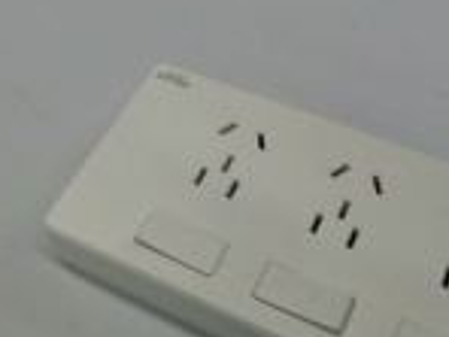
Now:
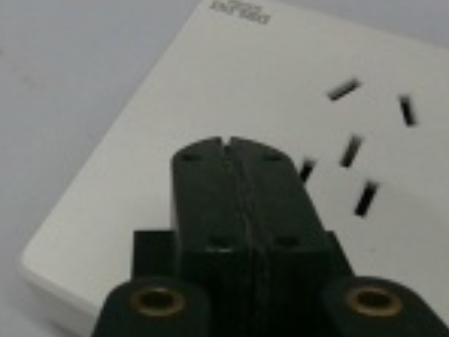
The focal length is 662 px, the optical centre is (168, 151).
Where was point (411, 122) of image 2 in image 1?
[262, 148]
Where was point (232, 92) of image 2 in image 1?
[165, 129]
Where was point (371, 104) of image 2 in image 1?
[242, 137]
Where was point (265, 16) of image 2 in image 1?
[188, 83]
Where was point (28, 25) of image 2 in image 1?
[41, 78]
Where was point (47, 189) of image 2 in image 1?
[55, 184]
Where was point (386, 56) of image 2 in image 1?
[254, 109]
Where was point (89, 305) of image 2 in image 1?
[83, 244]
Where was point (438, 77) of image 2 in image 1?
[280, 122]
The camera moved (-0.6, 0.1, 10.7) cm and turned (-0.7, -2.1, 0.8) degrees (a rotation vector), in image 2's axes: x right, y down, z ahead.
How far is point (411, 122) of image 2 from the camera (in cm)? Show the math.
Match in image 1: (262, 148)
Lens distortion: small
With the camera's turn undone = (262, 148) rotated by (0.7, 2.1, -0.8) degrees = (287, 138)
Disparity in x = 287 − 411 = -124 px
Pixels from centre = 287 − 168 = 119 px
Depth = (focal length × move right − pixels from centre × move ahead) ÷ disparity = (662 × (-0.6) − 119 × 10.7) ÷ (-124) = (-397.2 − 1273.3) ÷ (-124) = -1670.5 ÷ (-124) = 13.5 cm
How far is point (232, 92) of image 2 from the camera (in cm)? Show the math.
Match in image 1: (165, 129)
Lens distortion: small
With the camera's turn undone = (165, 129) rotated by (0.7, 2.1, -0.8) degrees = (189, 121)
Disparity in x = 189 − 232 = -43 px
Pixels from centre = 189 − 168 = 21 px
Depth = (focal length × move right − pixels from centre × move ahead) ÷ disparity = (662 × (-0.6) − 21 × 10.7) ÷ (-43) = (-397.2 − 224.7) ÷ (-43) = -621.9 ÷ (-43) = 14.5 cm
